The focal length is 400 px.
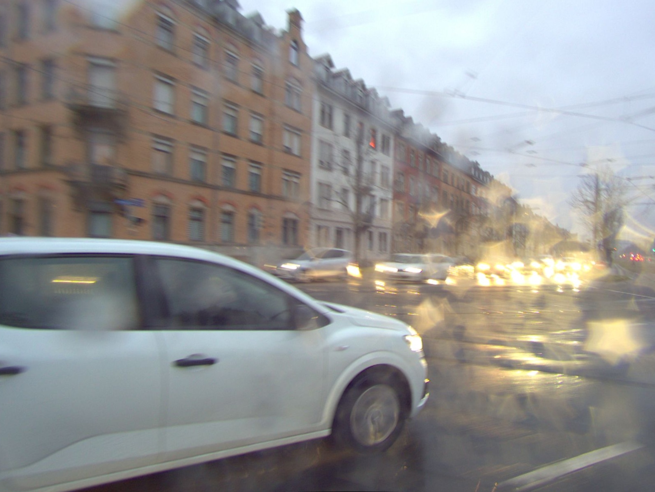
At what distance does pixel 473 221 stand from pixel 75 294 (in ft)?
254

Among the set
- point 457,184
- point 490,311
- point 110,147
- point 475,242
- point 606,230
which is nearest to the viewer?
point 490,311

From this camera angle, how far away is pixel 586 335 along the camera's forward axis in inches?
1026

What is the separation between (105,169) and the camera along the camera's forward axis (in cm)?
2178

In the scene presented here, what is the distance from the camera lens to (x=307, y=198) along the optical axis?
111 feet

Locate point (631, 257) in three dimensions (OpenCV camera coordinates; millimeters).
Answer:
(19769, 688, 25069)

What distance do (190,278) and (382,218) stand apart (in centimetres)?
4306

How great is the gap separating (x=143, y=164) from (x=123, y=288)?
73.3 ft

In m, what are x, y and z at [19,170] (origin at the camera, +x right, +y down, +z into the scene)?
(-16.47, -3.90, 22.73)

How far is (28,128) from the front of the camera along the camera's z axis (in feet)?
73.9

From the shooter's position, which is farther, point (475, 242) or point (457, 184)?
point (475, 242)

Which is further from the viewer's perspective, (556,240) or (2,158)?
(556,240)

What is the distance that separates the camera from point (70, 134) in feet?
69.4

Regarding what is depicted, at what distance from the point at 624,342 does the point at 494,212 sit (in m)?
26.0

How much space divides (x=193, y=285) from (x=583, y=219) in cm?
3036

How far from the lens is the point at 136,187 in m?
22.2

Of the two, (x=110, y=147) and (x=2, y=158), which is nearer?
(x=110, y=147)

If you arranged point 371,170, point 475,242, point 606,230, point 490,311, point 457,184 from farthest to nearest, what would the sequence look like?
1. point 475,242
2. point 457,184
3. point 371,170
4. point 606,230
5. point 490,311

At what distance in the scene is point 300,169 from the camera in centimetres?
3321

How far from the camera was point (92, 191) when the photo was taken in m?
21.4

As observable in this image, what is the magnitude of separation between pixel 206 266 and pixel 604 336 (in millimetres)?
30409

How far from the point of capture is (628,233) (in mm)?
25209

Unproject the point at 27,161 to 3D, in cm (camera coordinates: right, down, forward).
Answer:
(-1596, -435, 2259)
